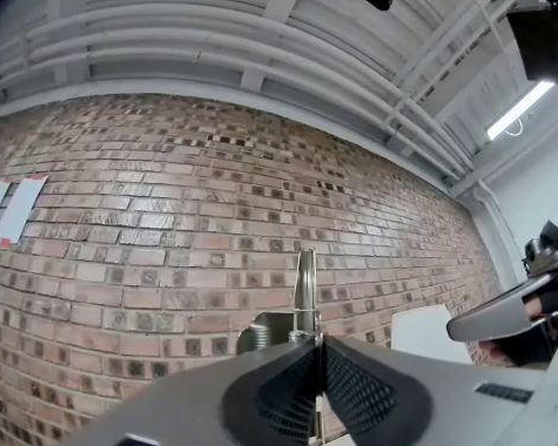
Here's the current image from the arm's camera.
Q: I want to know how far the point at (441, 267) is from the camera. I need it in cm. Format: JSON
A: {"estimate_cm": 82.4}
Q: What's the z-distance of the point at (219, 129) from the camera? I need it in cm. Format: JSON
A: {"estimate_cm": 84.2}
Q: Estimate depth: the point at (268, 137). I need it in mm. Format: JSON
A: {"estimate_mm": 920}
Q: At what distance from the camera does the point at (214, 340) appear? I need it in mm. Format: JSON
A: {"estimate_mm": 392}
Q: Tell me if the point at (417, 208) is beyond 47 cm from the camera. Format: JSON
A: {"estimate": true}
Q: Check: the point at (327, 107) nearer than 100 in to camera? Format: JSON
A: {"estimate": true}
